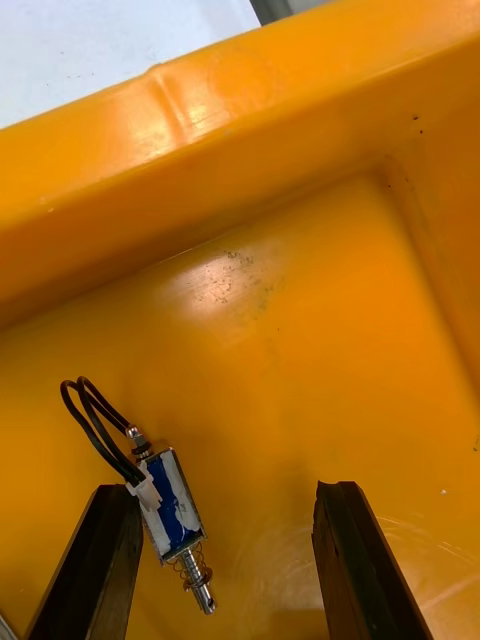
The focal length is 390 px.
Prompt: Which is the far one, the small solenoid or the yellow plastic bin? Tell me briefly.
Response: My answer is the yellow plastic bin.

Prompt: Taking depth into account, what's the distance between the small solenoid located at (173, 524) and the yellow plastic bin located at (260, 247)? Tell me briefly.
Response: It's about 0.091 meters.

